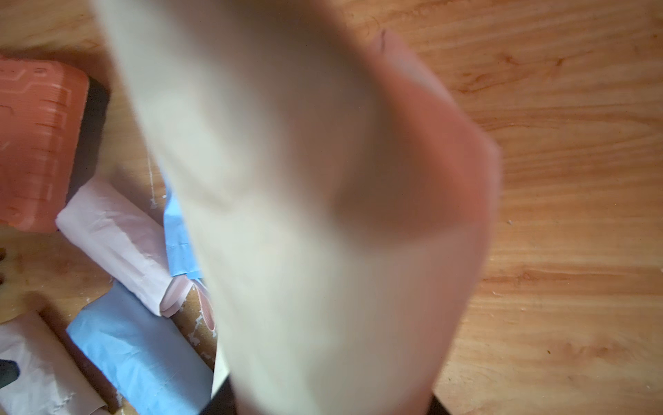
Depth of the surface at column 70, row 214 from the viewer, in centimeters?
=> The surface at column 70, row 214 sits about 25.6 cm away.
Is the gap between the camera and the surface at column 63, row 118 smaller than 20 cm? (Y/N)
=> N
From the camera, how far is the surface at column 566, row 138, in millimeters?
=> Somewhere near 198 mm.
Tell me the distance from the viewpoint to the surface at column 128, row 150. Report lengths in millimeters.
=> 305 mm or so.
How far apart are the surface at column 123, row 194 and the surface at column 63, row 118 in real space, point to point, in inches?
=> approx 3.9 in
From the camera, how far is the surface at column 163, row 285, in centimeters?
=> Close to 22.9 cm.
